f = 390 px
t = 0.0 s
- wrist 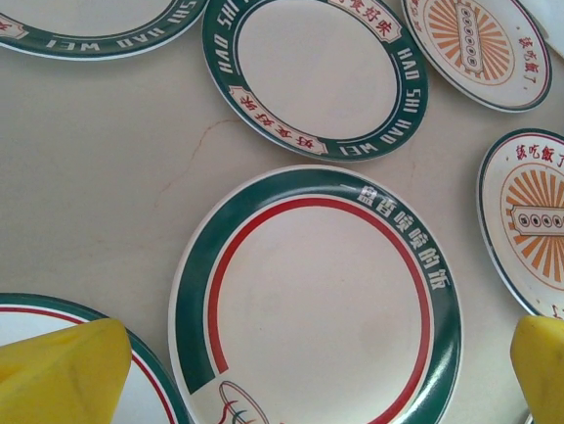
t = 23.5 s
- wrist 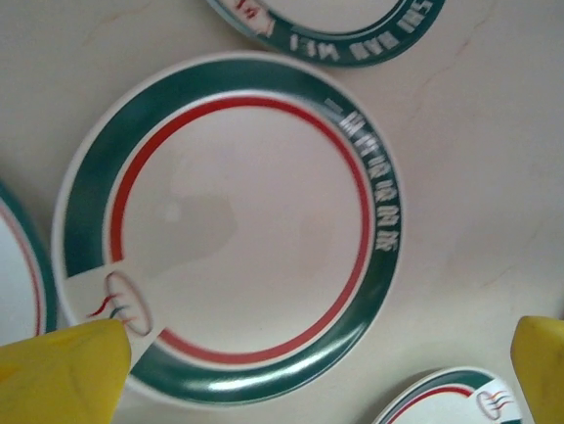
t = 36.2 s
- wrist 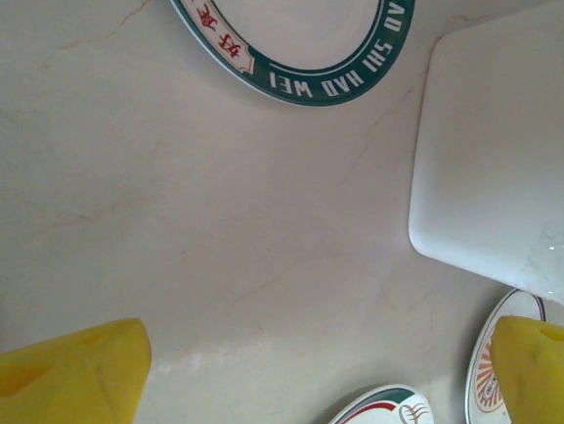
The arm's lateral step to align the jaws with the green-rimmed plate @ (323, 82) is 0.003 metres right.
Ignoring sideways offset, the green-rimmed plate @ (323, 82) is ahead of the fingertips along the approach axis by 0.169 metres.
